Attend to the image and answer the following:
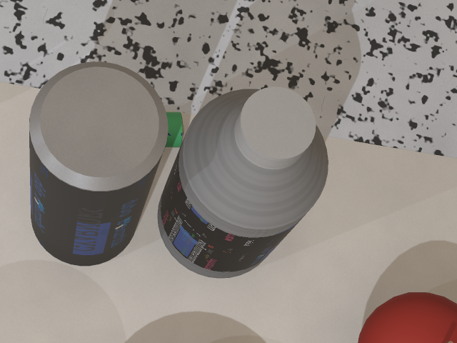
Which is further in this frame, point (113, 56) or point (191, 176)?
point (113, 56)

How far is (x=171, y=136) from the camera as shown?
515 millimetres

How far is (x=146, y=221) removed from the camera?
1.689 feet

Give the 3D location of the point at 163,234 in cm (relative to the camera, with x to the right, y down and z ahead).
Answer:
(-3.2, 3.1, 50.5)

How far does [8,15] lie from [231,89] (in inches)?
4.92

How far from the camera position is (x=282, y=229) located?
0.432 meters

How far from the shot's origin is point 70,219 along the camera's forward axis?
423 mm

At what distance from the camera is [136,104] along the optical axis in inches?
15.33

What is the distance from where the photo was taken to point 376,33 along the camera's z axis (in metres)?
0.573

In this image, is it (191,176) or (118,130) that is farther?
(191,176)

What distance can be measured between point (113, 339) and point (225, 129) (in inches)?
5.48

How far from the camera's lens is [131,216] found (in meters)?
0.440

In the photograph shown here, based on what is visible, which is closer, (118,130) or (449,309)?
(118,130)

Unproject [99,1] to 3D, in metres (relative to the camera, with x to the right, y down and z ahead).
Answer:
(-0.070, -0.092, 0.549)

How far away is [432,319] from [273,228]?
9.8cm

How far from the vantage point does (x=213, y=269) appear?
0.494 meters

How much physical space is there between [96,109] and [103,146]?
0.050 feet

